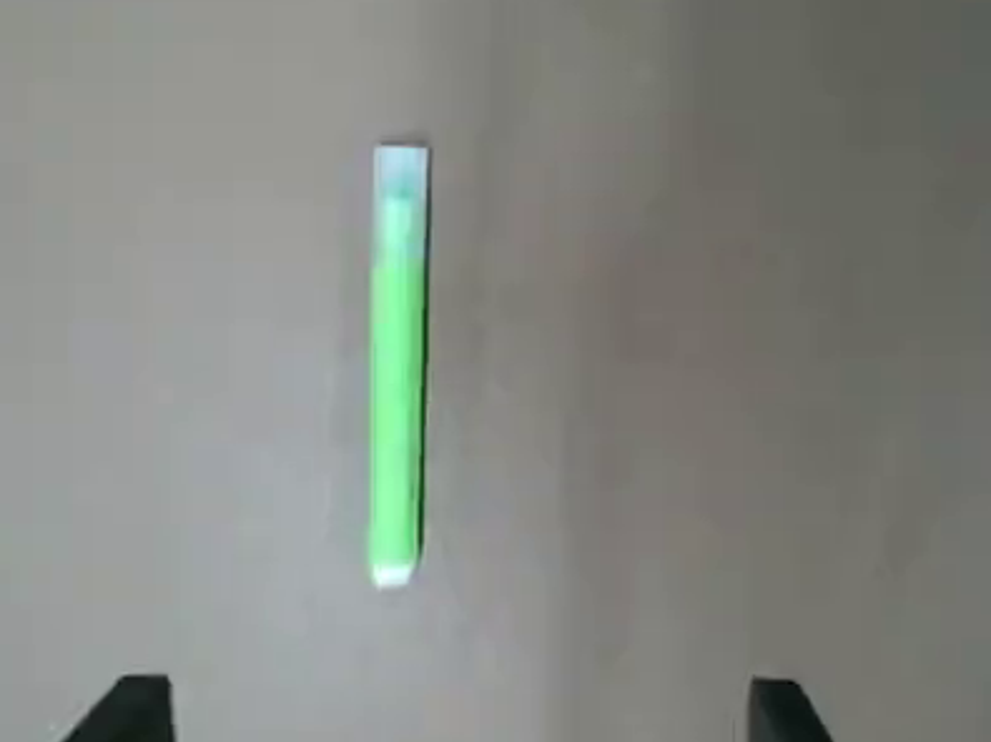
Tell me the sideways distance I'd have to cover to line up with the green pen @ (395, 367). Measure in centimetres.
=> left: 3.1 cm
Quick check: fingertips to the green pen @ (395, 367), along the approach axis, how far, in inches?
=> 5.6 in
